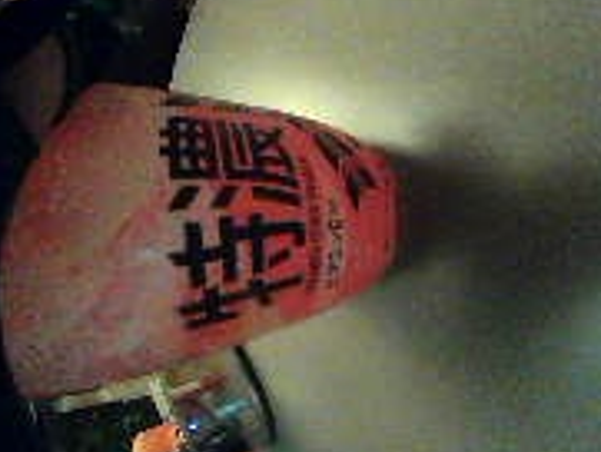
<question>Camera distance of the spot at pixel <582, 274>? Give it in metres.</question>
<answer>0.044</answer>
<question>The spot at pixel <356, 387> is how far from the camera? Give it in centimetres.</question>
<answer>11.1</answer>
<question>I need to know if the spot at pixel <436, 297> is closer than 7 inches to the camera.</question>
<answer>Yes.</answer>
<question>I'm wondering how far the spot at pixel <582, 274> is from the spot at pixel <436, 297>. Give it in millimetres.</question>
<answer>53</answer>
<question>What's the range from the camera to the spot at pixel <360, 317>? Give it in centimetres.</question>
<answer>10.5</answer>
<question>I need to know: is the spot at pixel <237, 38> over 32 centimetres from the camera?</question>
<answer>No.</answer>
